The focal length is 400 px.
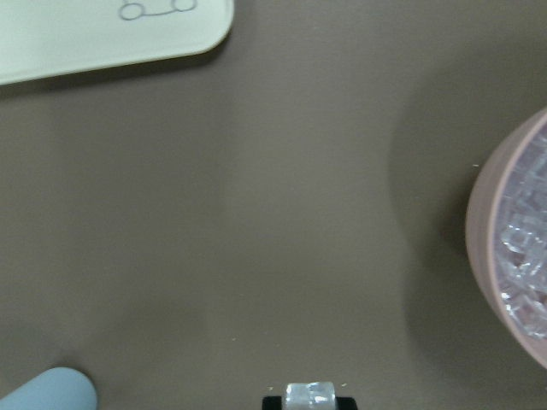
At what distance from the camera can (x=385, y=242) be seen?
32.9 cm

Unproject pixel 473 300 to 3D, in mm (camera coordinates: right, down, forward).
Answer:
(168, 82, 334)

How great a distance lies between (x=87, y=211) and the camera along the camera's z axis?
32.4 centimetres

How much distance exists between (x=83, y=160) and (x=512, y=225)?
0.33 metres

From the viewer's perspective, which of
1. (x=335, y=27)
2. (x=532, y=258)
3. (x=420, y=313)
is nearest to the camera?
(x=532, y=258)

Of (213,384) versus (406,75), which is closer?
(406,75)

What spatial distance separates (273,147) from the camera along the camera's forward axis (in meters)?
0.32

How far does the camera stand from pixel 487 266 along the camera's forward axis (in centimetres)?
23.9

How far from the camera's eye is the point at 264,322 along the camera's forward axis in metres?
0.34

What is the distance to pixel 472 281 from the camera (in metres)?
0.33

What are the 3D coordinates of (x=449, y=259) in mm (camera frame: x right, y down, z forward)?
(146, 47, 331)

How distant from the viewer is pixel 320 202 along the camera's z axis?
32.6cm

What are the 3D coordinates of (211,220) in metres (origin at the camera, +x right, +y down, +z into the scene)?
(-0.052, 0.014, 0.326)

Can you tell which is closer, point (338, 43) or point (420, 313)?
point (338, 43)

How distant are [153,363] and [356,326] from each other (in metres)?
0.18

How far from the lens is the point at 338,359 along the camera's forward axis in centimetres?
33.9

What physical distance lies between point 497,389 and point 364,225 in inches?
7.35

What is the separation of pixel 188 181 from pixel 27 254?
0.15 metres

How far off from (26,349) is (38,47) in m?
0.25

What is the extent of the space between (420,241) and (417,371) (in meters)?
0.11

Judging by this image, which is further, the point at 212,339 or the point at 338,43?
the point at 212,339

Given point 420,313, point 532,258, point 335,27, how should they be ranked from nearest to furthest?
point 532,258 → point 335,27 → point 420,313

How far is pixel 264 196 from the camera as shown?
0.33 metres
